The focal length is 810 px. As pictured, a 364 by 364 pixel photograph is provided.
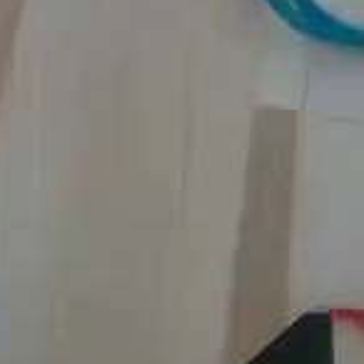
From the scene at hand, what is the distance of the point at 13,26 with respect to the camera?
0.15 meters

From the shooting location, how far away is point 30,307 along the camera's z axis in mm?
142

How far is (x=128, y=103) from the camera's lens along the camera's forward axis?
15.1 centimetres

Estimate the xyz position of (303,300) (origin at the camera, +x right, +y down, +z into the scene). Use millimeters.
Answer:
(22, 22, 145)

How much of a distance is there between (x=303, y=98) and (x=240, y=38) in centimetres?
1.6

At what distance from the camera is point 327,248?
14.8 cm

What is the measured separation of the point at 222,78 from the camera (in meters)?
0.15

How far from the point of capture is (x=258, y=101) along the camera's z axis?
0.15 metres

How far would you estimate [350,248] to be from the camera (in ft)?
0.49

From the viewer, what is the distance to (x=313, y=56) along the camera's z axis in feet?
0.51

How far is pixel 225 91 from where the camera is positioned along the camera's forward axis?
0.15m

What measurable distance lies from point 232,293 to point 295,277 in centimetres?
1.2

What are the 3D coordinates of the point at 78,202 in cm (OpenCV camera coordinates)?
(-1.7, 0.4, 14.6)

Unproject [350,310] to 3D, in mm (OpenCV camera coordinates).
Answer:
(31, 24, 146)
